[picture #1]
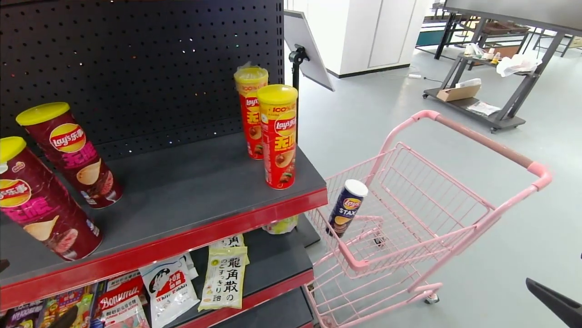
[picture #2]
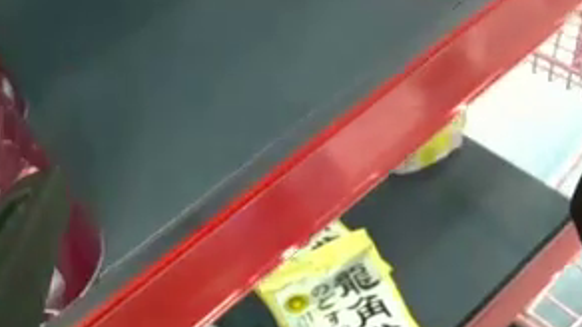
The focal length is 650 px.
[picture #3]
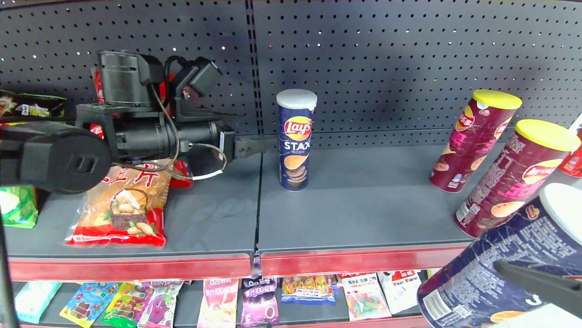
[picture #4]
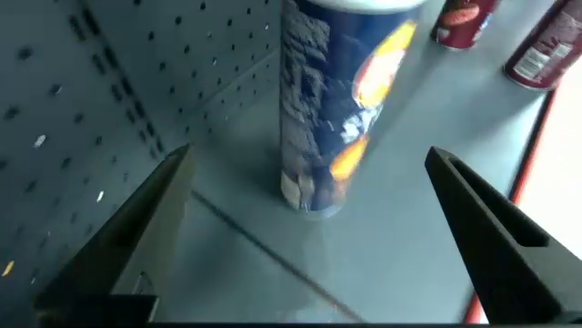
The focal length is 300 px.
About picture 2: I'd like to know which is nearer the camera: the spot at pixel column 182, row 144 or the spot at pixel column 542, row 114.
the spot at pixel column 182, row 144

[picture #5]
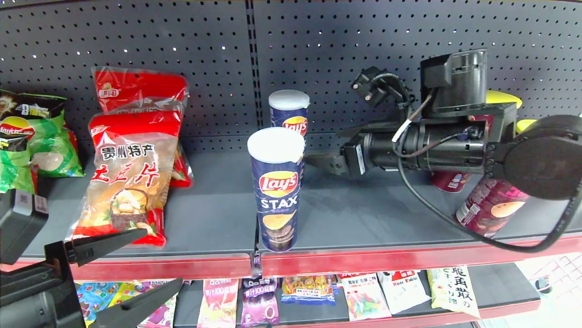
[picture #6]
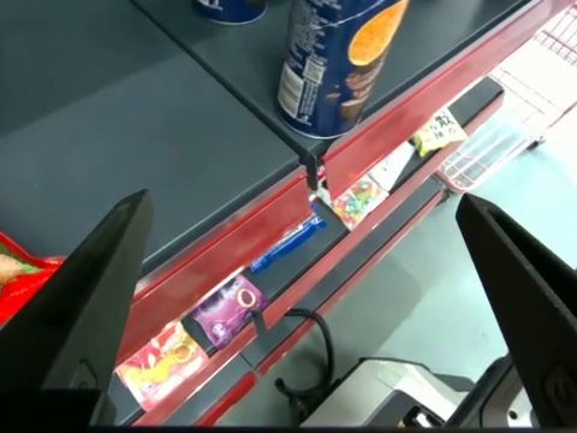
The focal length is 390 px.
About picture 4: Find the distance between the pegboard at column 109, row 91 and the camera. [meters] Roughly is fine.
0.21 m

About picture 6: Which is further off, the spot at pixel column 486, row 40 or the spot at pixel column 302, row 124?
the spot at pixel column 486, row 40

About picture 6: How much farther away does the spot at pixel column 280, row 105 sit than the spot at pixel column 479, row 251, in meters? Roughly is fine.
0.17 m

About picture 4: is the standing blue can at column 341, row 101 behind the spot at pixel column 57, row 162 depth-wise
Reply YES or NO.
NO

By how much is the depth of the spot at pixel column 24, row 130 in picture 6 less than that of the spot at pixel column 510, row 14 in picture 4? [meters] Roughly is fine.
0.23 m

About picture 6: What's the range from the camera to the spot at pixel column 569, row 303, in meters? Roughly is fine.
0.09 m

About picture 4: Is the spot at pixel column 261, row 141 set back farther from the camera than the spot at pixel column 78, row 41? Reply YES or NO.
YES

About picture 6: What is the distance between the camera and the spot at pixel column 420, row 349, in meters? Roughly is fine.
1.21 m

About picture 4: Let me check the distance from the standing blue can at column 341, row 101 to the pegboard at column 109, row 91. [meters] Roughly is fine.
0.17 m

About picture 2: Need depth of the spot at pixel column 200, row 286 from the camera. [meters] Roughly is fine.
0.29 m

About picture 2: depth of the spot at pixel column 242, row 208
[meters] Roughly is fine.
0.29 m

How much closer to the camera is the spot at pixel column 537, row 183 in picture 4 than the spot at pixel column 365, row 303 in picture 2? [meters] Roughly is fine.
0.36 m

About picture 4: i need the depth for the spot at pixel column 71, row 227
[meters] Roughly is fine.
0.25 m

